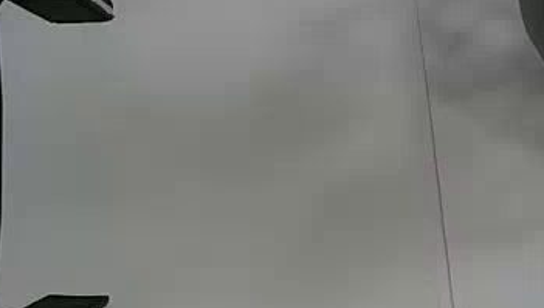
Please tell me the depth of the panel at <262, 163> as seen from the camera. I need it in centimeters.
38.4
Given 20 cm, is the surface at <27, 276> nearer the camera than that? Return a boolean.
False
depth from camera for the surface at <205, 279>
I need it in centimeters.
36.7
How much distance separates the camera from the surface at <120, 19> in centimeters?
46.1
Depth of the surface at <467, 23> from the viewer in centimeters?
37.4
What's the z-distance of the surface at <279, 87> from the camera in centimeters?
40.0
